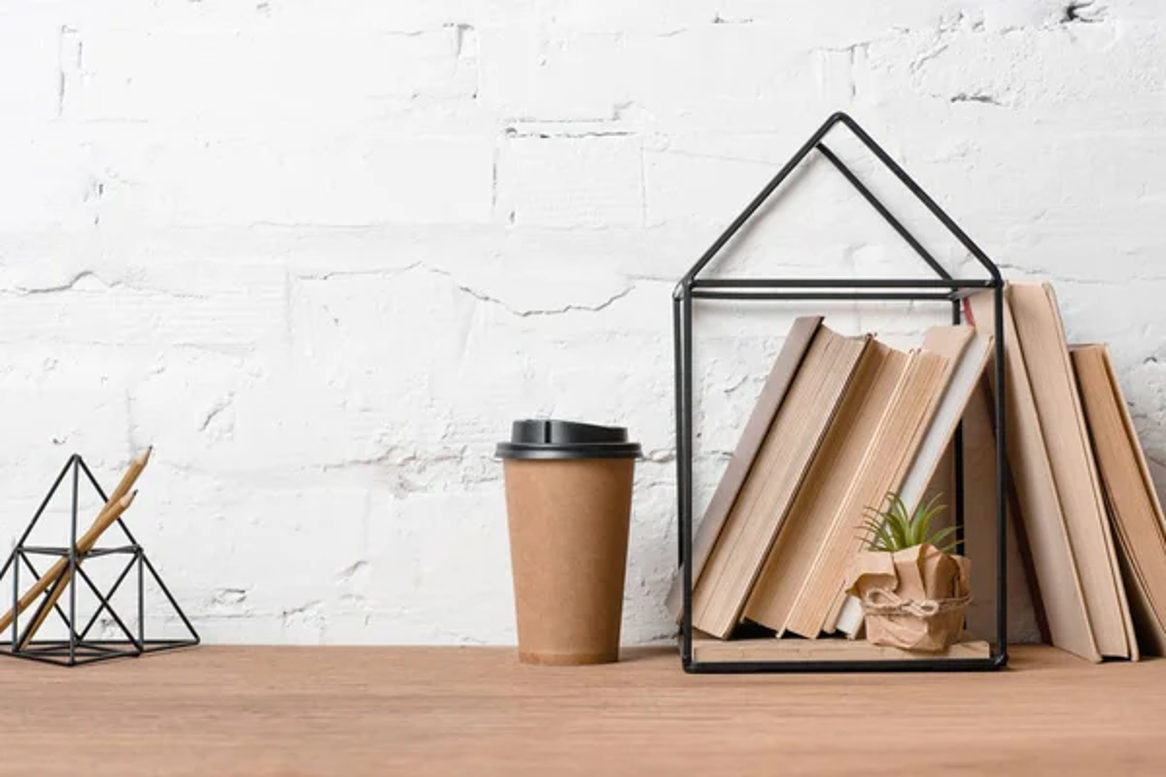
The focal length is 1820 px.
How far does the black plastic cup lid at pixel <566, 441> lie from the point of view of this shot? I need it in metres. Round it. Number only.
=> 1.01
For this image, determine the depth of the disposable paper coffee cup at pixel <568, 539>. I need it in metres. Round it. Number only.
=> 1.01
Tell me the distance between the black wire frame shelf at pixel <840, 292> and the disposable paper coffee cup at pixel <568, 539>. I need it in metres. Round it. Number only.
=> 0.26
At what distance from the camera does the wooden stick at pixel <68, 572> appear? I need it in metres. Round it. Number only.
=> 1.08
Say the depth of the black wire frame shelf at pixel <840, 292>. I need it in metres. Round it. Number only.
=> 1.14
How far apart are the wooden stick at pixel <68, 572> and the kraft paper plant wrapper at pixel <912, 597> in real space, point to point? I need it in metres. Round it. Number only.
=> 0.50
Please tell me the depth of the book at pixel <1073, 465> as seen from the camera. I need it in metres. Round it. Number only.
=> 1.05
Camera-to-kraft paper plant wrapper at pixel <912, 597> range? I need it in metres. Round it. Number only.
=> 0.99
